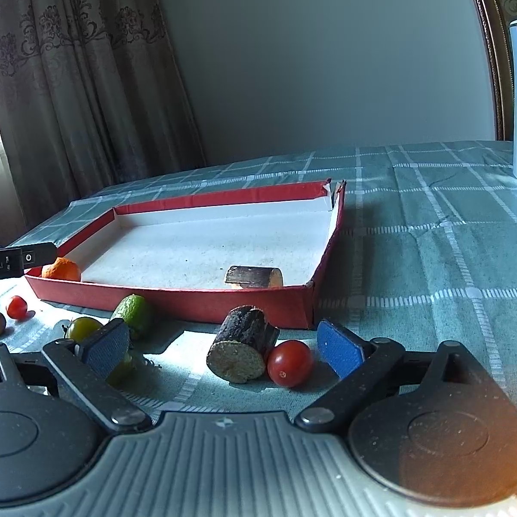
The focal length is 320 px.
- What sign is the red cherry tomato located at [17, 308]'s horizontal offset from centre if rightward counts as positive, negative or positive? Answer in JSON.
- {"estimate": "negative"}
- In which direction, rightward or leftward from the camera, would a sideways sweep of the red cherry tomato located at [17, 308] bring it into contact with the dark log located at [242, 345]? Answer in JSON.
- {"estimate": "rightward"}
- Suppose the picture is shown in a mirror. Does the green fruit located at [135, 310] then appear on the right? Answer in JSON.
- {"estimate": "yes"}
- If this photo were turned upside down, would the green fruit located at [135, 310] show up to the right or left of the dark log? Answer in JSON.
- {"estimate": "right"}
